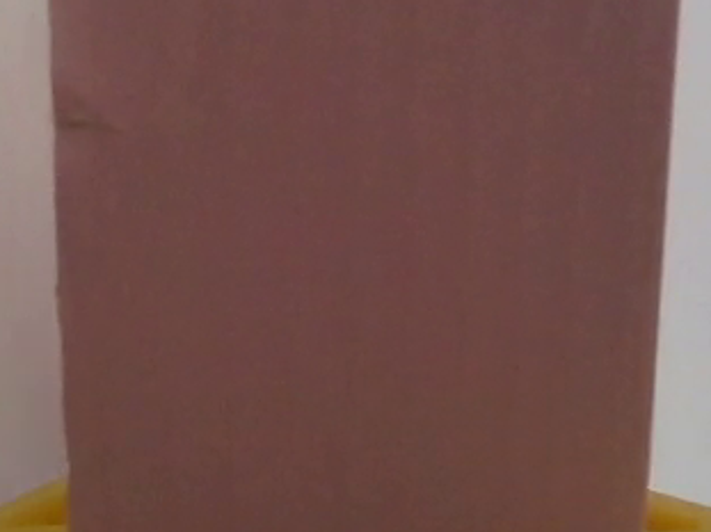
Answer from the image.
### Between the spot at <698, 240> and the spot at <307, 300>, which is further from where the shot was taken?
spot at <698, 240>

### Is the spot at <268, 254> less than 3 centimetres away from where the picture was taken?
nope

### Of the spot at <33, 416> and the spot at <611, 412>, which has the smaller depth?
spot at <611, 412>

